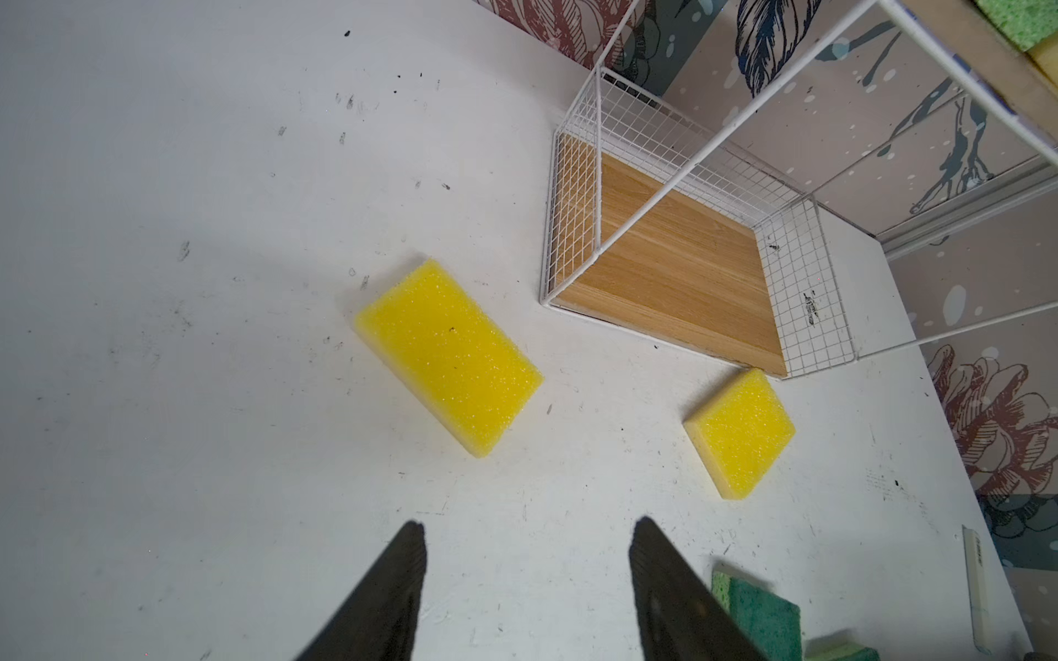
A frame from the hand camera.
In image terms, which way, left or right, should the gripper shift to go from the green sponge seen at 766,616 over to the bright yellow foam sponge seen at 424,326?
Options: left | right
left
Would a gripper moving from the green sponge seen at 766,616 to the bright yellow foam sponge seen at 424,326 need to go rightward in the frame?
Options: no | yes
no
